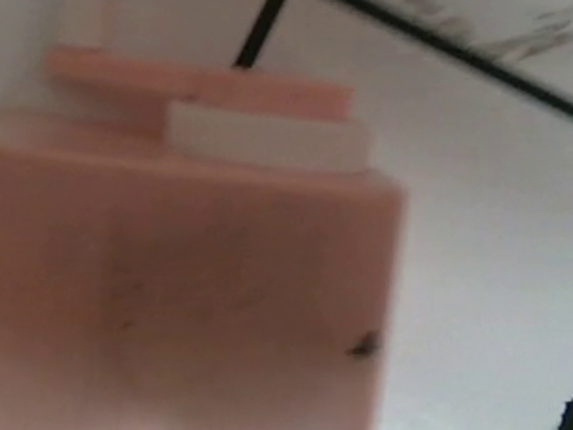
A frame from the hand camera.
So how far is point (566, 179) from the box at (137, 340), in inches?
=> 4.0 inches
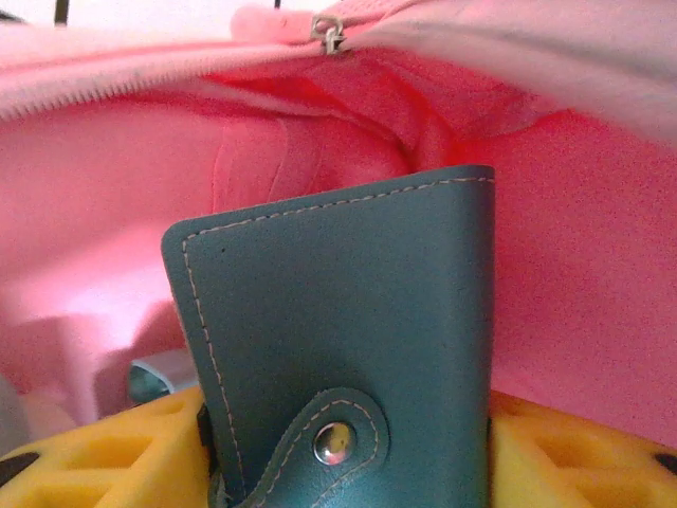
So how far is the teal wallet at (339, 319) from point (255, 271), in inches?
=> 0.6 inches
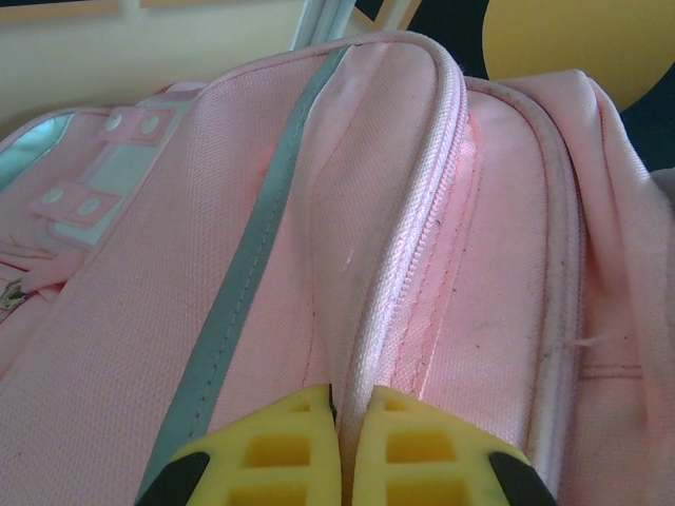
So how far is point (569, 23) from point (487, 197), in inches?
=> 14.2 inches
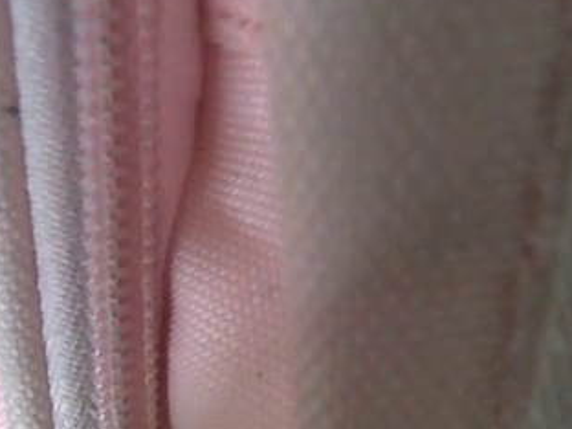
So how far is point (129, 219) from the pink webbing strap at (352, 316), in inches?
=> 1.1 inches
